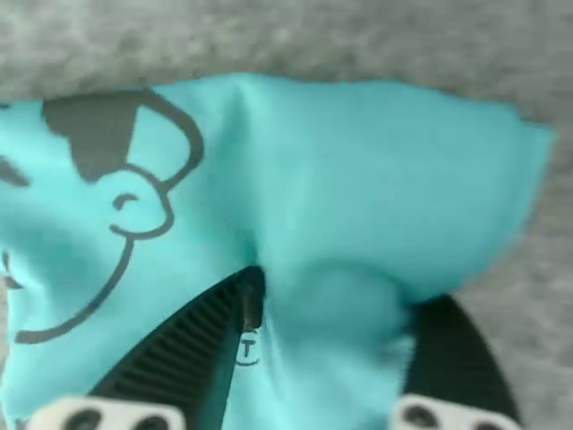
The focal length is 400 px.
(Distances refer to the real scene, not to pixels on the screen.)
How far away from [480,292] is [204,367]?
87 mm

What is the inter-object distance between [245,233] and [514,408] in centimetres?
8.2

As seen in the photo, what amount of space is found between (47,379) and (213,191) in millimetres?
91

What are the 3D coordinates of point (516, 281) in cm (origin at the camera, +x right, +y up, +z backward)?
(6.8, -2.0, -12.5)

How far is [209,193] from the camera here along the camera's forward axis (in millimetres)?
124

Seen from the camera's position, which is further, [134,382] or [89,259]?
[89,259]

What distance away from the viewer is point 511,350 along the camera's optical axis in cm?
13.2

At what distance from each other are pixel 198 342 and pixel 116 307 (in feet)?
0.18

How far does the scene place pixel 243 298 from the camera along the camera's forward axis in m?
0.12

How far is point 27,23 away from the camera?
0.12 metres

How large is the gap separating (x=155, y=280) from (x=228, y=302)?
37 mm

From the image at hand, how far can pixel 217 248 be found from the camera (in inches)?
5.08

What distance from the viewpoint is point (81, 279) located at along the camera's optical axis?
135 millimetres

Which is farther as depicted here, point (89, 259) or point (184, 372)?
point (89, 259)

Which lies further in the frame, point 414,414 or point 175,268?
point 175,268

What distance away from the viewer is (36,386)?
141 millimetres

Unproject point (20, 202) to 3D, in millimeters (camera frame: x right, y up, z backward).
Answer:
(-87, 4, -128)

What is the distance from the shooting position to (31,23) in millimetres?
124

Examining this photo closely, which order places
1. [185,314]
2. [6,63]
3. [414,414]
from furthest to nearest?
[6,63] → [185,314] → [414,414]

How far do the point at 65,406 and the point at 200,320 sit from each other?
35 mm

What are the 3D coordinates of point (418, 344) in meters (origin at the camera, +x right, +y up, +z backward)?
(0.029, -0.031, -0.096)

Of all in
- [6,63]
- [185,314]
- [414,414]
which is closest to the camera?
[414,414]

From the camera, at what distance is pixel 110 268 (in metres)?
0.13
